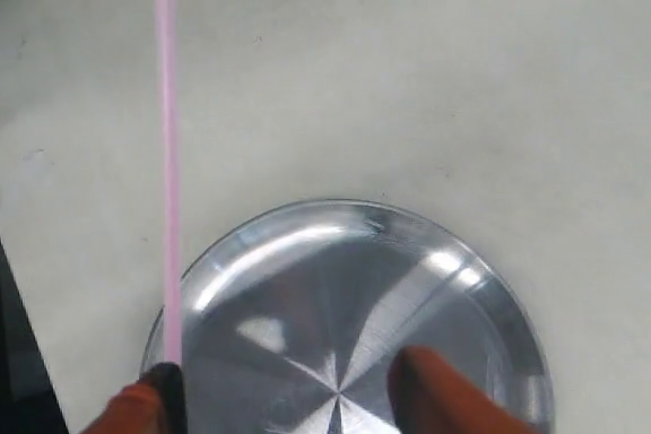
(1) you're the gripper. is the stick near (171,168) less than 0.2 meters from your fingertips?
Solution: No.
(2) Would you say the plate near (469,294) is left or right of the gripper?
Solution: right
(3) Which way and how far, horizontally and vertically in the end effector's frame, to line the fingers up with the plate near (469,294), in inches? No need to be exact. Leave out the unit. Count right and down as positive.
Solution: [5, 3]
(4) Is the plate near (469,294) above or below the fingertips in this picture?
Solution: Above.
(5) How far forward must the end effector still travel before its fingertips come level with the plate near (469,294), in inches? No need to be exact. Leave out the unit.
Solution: 9
